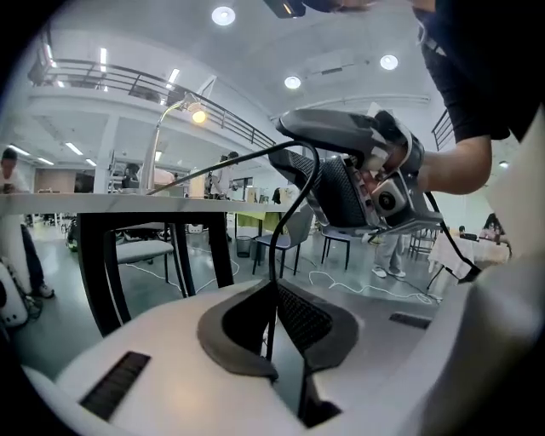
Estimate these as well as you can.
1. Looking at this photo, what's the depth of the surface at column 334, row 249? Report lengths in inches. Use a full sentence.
The surface at column 334, row 249 sits 93.8 in from the camera.
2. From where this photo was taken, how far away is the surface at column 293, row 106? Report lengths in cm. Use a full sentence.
The range from the camera to the surface at column 293, row 106 is 420.5 cm.
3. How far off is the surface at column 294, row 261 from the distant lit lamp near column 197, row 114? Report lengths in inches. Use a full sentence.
The distant lit lamp near column 197, row 114 and the surface at column 294, row 261 sit about 70.8 in from each other.
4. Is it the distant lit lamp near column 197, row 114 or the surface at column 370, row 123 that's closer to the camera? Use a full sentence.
From the camera's viewpoint, the closer of the distant lit lamp near column 197, row 114 and the surface at column 370, row 123 is the surface at column 370, row 123.
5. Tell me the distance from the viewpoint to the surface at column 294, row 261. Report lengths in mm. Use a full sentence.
Measured from the camera, the surface at column 294, row 261 is 1737 mm away.
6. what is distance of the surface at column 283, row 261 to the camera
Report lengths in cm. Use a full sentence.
Looking through the camera, the surface at column 283, row 261 is about 109.6 cm away.
